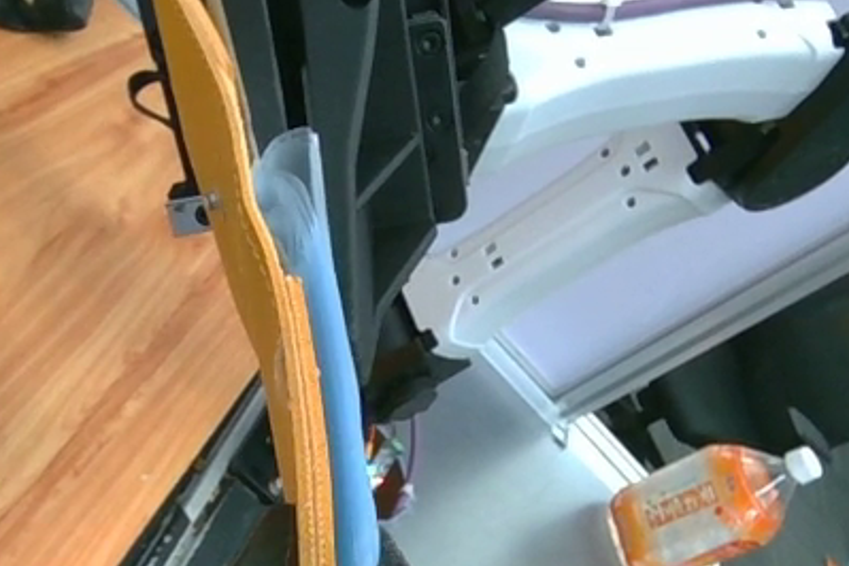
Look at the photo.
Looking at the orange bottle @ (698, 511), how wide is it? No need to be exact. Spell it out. ten centimetres
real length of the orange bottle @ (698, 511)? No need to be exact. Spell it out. twenty centimetres
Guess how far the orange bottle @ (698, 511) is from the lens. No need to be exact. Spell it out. eighty-seven centimetres
